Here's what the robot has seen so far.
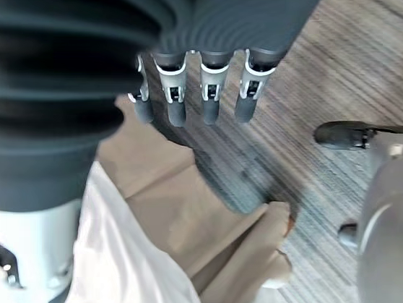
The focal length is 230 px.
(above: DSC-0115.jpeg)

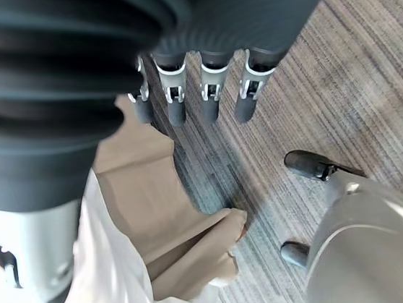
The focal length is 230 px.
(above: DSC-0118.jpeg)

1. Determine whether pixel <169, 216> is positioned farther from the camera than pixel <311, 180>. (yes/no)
No
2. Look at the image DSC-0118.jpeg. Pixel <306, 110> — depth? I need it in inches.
24.5
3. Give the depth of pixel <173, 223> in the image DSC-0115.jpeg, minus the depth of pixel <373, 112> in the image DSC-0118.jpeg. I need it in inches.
-5.3
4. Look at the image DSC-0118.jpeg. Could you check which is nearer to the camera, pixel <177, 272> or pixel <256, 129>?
pixel <177, 272>
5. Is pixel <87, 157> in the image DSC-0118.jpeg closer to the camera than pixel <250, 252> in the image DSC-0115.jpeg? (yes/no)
Yes
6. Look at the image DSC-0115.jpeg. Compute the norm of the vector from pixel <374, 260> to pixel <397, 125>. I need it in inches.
17.0
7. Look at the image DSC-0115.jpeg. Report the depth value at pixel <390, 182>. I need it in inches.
10.9
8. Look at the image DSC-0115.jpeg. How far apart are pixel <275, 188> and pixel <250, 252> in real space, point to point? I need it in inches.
9.7
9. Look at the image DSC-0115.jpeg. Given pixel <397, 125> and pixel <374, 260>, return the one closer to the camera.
pixel <374, 260>
